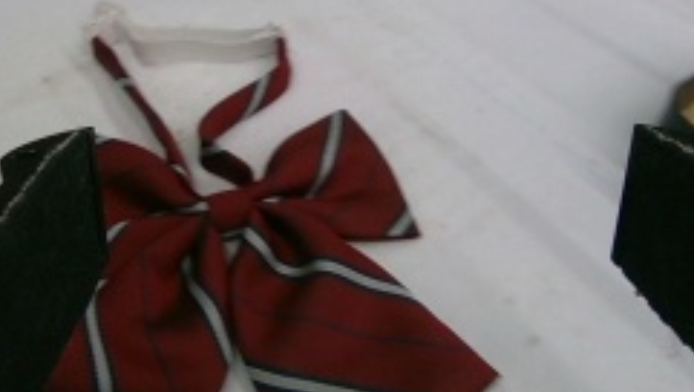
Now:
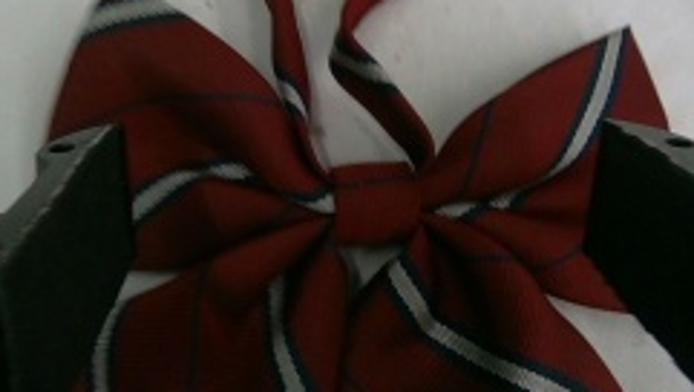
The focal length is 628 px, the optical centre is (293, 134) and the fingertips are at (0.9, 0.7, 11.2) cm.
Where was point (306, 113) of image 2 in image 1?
[187, 176]
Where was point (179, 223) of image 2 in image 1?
[127, 244]
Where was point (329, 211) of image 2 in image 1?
[204, 209]
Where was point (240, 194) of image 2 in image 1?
[158, 220]
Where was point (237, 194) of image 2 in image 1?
[156, 220]
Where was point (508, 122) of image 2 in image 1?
[288, 155]
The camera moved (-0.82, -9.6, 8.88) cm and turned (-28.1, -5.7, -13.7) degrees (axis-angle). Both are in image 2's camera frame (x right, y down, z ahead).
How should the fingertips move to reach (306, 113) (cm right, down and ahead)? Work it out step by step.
Same point in image 1: (187, 176)
Lens distortion: small
Corrected for the turn = (187, 176) rotated by (28.1, 5.7, 13.7) degrees = (276, -167)
Disparity in y = -167 - 113 = -280 px
Pixels from centre = -167 - 134 = -301 px
Depth = (focal length * move down - pixels from centre * move ahead) / disparity = (628 * (-9.6) - (-301) * 8.88) / (-280) = (-6028.8 - (-2672.88)) / (-280) = -3355.92 / (-280) = 12.0 cm
Right of the camera = (x - centre x) * depth / focal length = (306 - 293) * 12.0 / 628 = 0.2 cm
Down from the camera = (y - centre y) * depth / focal length = (113 - 134) * 12.0 / 628 = -0.4 cm
From the fingertips = (right, down, depth) - fingertips = (0.2, -0.4, 12.0) - (0.9, 0.7, 11.2) = (-0.7, -1.1, 0.8) cm
Is that point where the fingertips would close? maybe
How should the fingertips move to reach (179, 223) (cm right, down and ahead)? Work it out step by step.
Same point in image 1: (127, 244)
Lens distortion: small
Corrected for the turn = (127, 244) rotated by (28.1, 5.7, 13.7) degrees = (203, -106)
Disparity in y = -106 - 223 = -329 px
Pixels from centre = -106 - 134 = -240 px
Depth = (focal length * move down - pixels from centre * move ahead) / disparity = (628 * (-9.6) - (-240) * 8.88) / (-329) = (-6028.8 - (-2131.2)) / (-329) = -3897.6 / (-329) = 11.8 cm
Right of the camera = (x - centre x) * depth / focal length = (179 - 293) * 11.8 / 628 = -2.1 cm
Down from the camera = (y - centre y) * depth / focal length = (223 - 134) * 11.8 / 628 = 1.7 cm
From the fingertips = (right, down, depth) - fingertips = (-2.1, 1.7, 11.8) - (0.9, 0.7, 11.2) = (-3.0, 1.0, 0.6) cm
Is that point where the fingertips would close? maybe
